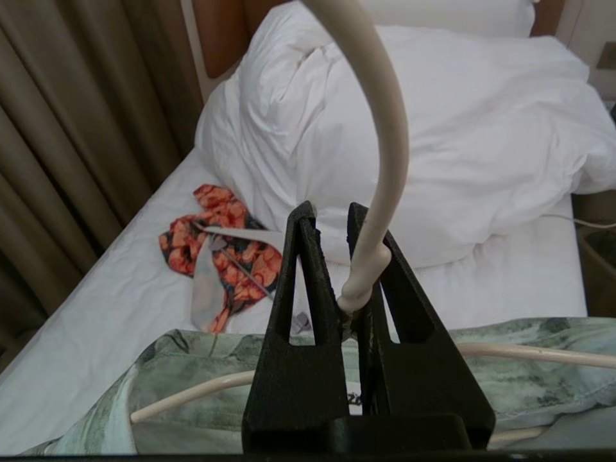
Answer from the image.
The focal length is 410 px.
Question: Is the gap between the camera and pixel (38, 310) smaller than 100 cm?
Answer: Nope.

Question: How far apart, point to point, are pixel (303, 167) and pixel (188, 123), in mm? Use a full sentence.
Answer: A straight line from pixel (303, 167) to pixel (188, 123) would be 1390 mm long.

